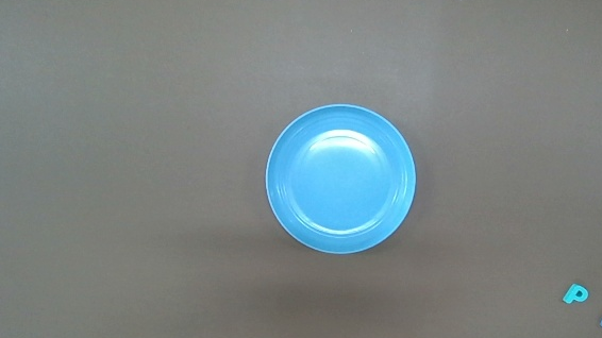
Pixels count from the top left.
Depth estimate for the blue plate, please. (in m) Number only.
0.561

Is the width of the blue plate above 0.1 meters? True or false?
true

